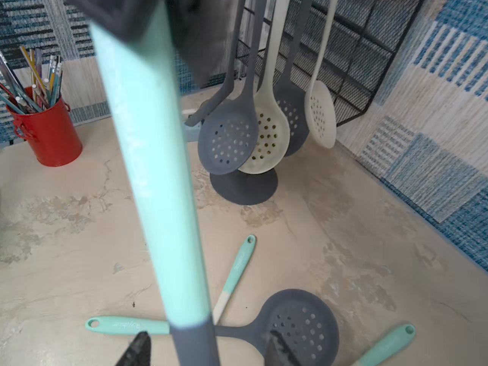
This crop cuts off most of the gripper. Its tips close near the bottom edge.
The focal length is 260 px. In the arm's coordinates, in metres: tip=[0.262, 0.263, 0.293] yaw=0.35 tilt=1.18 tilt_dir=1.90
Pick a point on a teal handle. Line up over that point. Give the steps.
Teal handle: pixel (400, 336)
Going straight down, the gripper lands at: (209, 351)
Offset right in the image ≈ 0.283 m
Offset up in the image ≈ 0.085 m
Image right, in the arm's axes = (cos(yaw), sin(yaw)) = (cos(0.35), sin(0.35)) = (0.939, 0.343)
Image up, in the arm's axes = (-sin(yaw), cos(yaw)) = (-0.343, 0.939)
Move = offset right * image right + offset up * image up = 0.283 * (0.939, 0.343) + 0.085 * (-0.343, 0.939) = (0.237, 0.177) m
Target = tip + move = (0.262, 0.263) + (0.237, 0.177) = (0.499, 0.440) m
Length of the move = sqrt(0.237^2 + 0.177^2) = 0.296 m
Lined up to begin with (within 0.02 m)? 0.296 >= 0.02, so no
